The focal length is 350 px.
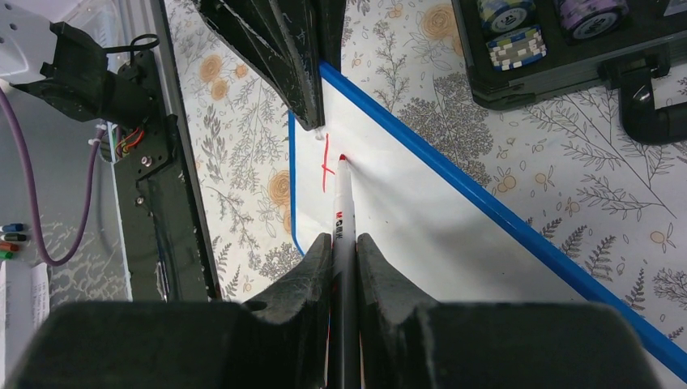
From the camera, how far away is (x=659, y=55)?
239mm

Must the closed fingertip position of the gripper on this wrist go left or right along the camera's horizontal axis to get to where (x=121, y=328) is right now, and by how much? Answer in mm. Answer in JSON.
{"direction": "left", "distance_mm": 20}

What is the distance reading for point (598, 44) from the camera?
0.25 meters

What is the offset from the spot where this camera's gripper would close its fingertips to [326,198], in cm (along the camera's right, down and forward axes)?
(-1.2, -1.8, 8.5)

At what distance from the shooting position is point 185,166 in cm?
46.3

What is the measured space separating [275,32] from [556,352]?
16.4 centimetres

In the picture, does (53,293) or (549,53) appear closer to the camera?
(549,53)

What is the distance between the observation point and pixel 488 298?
15.3cm

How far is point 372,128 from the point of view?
0.16 m

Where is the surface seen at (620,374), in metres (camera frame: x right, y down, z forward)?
(0.023, 0.015, 0.030)

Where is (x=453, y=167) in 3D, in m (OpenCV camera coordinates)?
(0.041, -0.012, 0.136)

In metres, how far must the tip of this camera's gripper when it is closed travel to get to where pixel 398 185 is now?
0.04

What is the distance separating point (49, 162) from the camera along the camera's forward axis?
0.59 m

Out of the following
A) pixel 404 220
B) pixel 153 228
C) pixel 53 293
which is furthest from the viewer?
pixel 53 293

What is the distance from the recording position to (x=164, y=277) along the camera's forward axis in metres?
0.43

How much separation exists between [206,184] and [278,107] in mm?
132

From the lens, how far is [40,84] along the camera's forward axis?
1.197ft

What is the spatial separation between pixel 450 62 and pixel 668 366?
11.82 inches

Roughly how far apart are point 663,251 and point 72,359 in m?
0.34

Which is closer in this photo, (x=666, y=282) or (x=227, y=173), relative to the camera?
(x=666, y=282)

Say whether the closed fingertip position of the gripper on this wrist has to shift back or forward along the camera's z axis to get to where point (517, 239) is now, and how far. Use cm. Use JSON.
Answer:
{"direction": "back", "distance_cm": 2.5}

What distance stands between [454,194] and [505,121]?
0.21 metres

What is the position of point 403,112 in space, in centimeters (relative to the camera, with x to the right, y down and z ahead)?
(5.7, -8.7, 35.2)

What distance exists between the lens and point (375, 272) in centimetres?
9.9

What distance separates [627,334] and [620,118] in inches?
11.84

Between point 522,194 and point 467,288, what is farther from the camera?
point 522,194

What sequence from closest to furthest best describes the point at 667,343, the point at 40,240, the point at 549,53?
1. the point at 667,343
2. the point at 549,53
3. the point at 40,240
